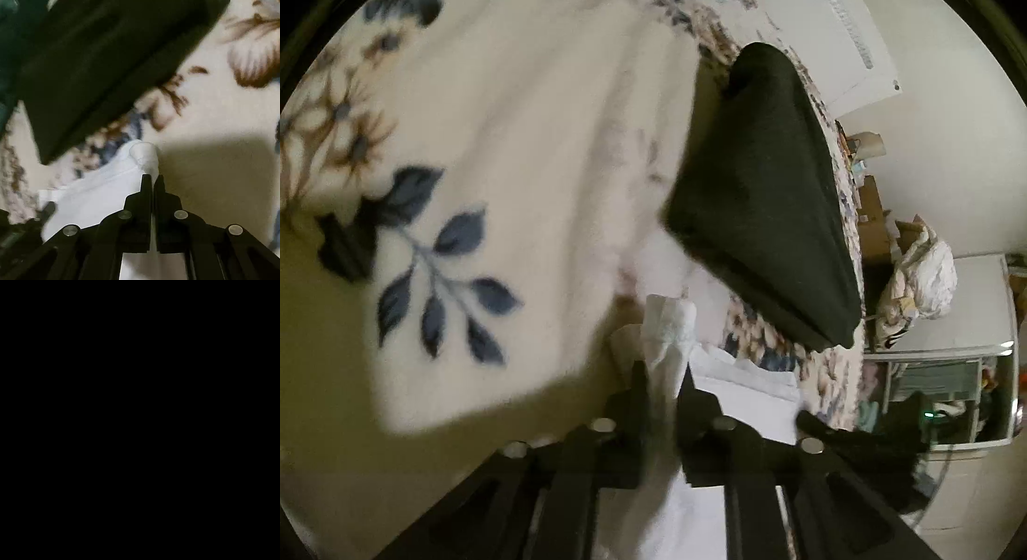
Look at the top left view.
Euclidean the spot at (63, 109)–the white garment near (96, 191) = 10.5 cm.
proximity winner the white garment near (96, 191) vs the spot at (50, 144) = The white garment near (96, 191).
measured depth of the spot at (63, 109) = 19.6 cm.
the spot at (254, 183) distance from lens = 10.3 cm.
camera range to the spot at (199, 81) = 13.2 cm.
